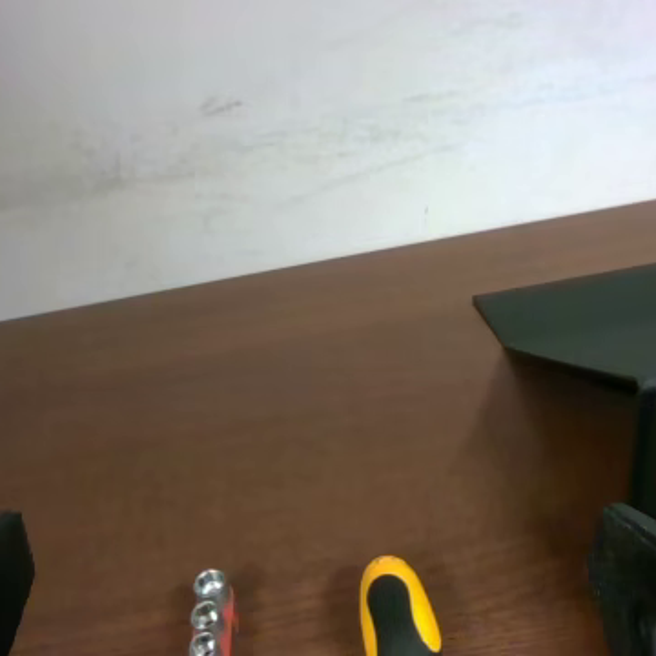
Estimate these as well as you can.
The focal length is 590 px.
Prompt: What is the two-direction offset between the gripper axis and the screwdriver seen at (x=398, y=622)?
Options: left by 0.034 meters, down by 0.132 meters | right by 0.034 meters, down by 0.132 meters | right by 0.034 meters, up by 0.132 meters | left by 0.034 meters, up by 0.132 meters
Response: right by 0.034 meters, down by 0.132 meters

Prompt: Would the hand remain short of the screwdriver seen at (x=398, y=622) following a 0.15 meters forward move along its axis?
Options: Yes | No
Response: No

